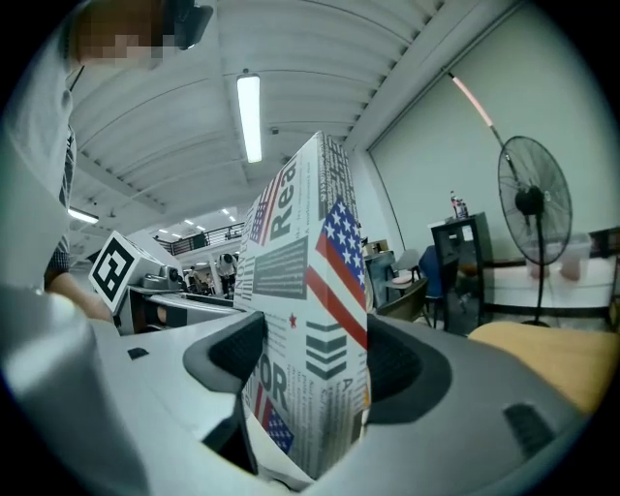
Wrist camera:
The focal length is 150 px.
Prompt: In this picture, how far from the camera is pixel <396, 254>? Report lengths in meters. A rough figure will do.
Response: 2.1 m

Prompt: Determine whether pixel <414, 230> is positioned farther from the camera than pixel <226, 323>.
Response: Yes

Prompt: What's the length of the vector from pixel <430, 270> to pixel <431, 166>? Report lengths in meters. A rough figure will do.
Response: 1.3 m

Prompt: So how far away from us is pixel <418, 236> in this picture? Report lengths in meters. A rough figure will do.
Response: 1.8 m

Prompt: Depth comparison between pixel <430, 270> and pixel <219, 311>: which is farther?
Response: Pixel <430, 270>

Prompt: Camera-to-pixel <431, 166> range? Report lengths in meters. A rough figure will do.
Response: 1.3 m

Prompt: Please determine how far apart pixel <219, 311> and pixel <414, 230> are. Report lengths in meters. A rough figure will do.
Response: 2.4 m

